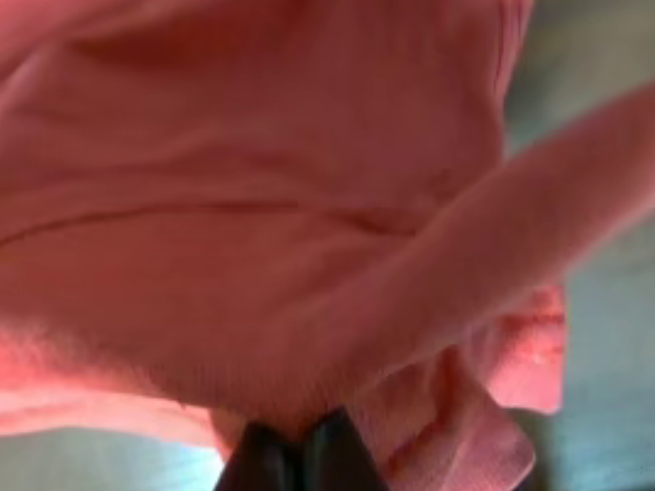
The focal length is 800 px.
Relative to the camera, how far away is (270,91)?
317 millimetres

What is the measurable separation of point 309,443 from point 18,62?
0.995ft

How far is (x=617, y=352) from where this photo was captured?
340mm

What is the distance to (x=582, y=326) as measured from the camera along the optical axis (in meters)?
0.34

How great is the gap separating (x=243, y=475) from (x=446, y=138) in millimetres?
246

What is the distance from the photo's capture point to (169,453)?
0.38 meters

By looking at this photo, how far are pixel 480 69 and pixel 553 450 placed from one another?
6.54 inches

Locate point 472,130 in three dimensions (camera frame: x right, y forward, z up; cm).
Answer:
(5.6, 30.5, 4.5)

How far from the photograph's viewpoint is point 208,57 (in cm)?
32.2

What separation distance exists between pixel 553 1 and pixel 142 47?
0.17 meters

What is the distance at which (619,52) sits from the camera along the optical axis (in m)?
0.32

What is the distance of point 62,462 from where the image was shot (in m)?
0.39

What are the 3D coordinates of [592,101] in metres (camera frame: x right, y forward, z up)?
(0.106, 0.320, 0.058)

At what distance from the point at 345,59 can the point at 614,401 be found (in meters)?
0.18

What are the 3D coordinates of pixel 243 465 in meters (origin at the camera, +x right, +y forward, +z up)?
(-0.008, 0.077, -0.021)

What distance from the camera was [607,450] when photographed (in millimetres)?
349

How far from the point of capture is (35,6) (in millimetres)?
337
